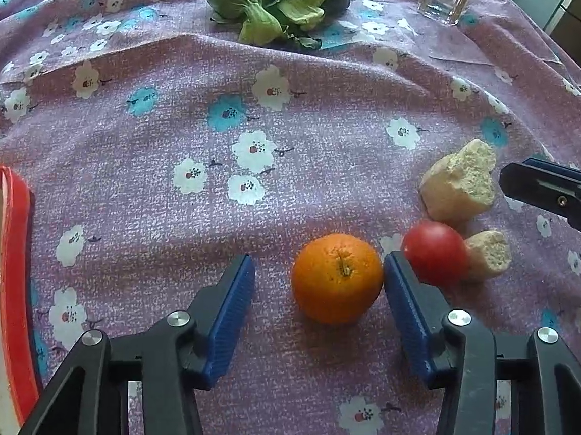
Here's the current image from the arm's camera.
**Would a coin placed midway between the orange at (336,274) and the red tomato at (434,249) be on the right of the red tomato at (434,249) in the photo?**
no

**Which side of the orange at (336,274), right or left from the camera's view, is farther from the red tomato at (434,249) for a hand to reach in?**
left

